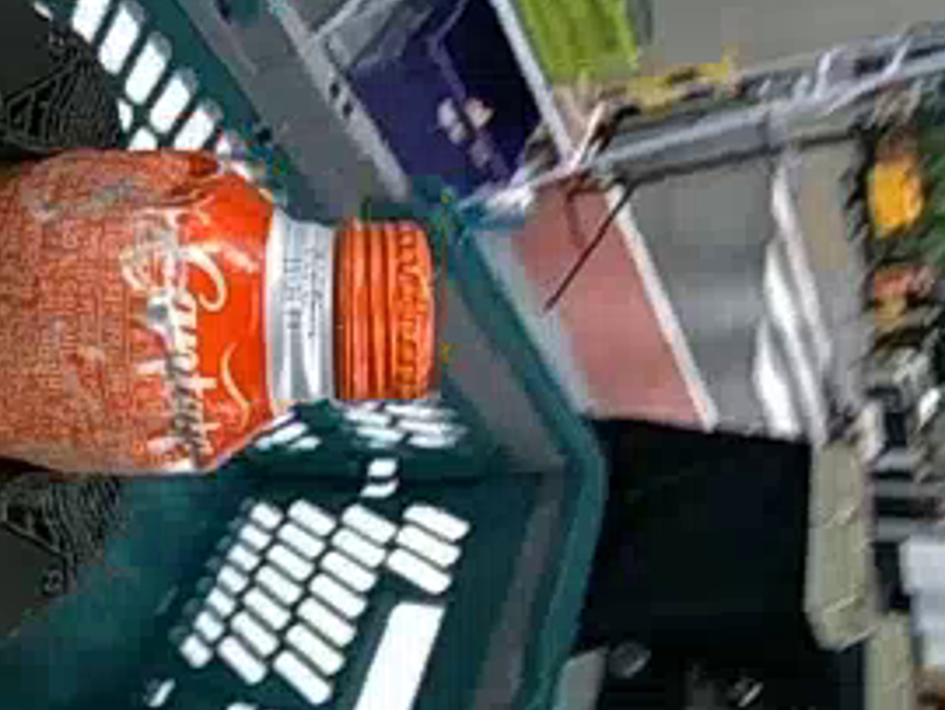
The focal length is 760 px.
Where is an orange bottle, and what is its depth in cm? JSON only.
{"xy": [71, 313], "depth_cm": 12.4}
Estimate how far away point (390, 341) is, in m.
0.140
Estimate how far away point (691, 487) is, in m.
3.015
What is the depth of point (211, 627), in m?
0.408
